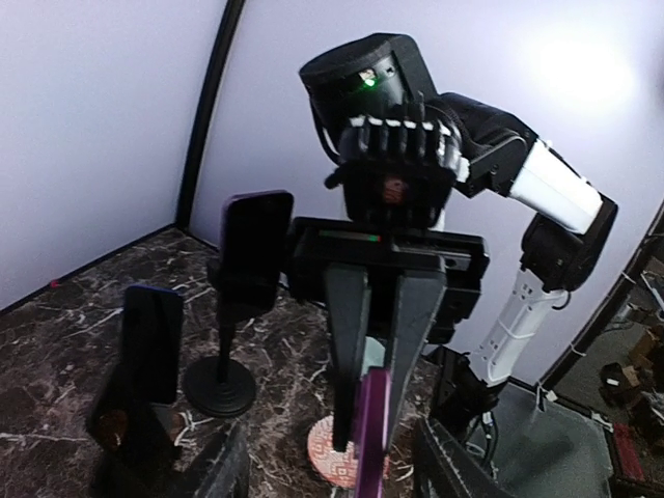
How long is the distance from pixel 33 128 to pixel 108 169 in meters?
0.202

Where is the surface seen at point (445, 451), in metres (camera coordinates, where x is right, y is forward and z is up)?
(0.029, 0.072, -0.047)

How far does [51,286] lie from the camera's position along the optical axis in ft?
1.759

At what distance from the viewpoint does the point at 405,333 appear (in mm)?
138

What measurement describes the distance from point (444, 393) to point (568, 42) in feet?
2.375

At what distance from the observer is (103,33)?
0.431 meters

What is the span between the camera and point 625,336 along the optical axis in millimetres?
2964

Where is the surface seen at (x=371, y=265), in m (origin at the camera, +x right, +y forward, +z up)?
(0.021, 0.155, -0.006)

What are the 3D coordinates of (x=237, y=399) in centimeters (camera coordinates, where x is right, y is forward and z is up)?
(-12.7, 48.2, -21.9)

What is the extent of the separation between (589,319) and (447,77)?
60.0 centimetres

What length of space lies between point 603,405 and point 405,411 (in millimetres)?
2682

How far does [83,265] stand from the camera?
2.062 feet

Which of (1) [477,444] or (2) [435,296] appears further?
(1) [477,444]

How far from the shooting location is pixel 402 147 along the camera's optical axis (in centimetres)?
9.4

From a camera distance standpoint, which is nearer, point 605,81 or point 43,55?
point 43,55

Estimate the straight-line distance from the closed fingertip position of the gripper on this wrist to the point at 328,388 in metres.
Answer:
0.520

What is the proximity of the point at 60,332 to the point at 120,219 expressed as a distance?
30.7 cm

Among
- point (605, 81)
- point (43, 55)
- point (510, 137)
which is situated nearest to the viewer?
point (510, 137)

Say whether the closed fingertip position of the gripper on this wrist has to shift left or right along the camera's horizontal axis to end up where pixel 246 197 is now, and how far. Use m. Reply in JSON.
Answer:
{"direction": "left", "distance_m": 0.067}

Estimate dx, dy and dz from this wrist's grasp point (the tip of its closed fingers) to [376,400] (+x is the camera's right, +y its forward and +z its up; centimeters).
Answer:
(1.5, 1.8, 0.4)

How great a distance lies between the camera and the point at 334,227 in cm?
17.3

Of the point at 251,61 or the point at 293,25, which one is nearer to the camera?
the point at 293,25

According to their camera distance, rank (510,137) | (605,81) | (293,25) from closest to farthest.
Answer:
(510,137), (605,81), (293,25)

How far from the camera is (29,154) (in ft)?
1.353

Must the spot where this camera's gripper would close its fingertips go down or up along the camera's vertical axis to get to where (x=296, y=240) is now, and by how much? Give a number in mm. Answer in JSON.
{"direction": "up", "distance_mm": 59}

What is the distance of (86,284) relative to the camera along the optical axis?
57.0cm

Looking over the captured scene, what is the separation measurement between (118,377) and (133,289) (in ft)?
0.438
